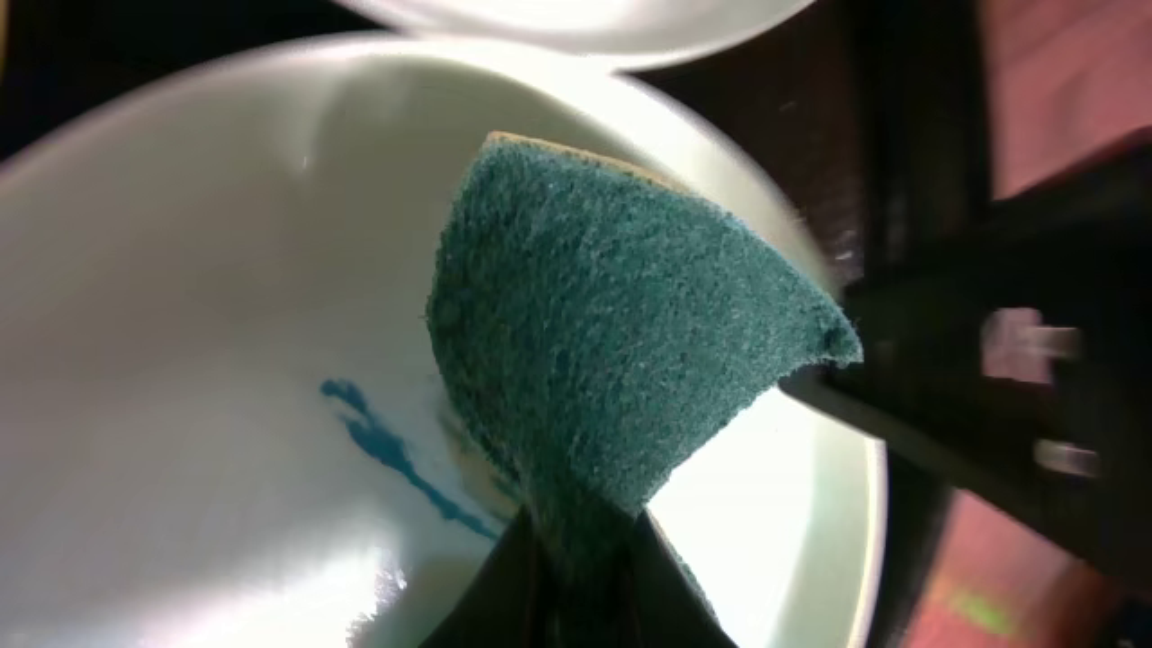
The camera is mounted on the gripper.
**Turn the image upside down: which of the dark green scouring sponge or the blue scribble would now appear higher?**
the blue scribble

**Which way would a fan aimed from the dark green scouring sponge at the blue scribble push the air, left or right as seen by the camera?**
left

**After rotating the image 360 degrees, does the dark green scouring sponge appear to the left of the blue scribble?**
no

